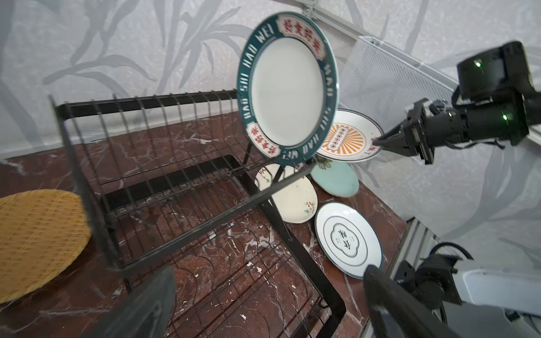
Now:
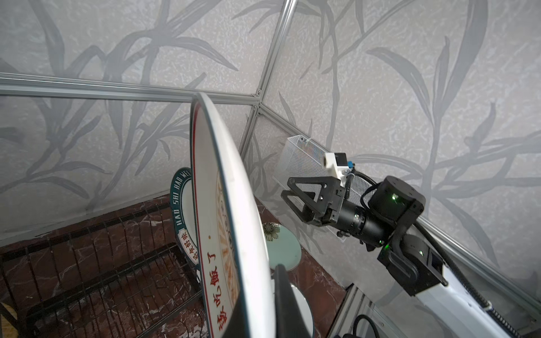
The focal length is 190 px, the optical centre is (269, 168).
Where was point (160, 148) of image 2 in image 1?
[204, 56]
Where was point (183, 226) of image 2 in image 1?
[253, 119]
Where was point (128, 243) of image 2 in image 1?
[181, 157]
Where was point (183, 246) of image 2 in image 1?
[254, 142]
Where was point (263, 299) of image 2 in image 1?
moved
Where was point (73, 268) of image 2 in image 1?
[133, 173]
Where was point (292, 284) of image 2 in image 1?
[352, 209]
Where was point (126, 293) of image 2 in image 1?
[188, 201]
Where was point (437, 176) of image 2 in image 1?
out of view
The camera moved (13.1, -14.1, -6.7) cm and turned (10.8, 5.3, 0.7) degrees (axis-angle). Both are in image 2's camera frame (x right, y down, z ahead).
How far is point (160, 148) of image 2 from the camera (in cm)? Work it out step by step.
Same point in image 1: (204, 56)
Lens distortion: small, but non-square pixels can throw off triangulation
Depth ≈ 67.6 cm
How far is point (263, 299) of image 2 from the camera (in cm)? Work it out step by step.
Same point in image 1: it moved, so can't triangulate
Depth ≈ 5.7 cm
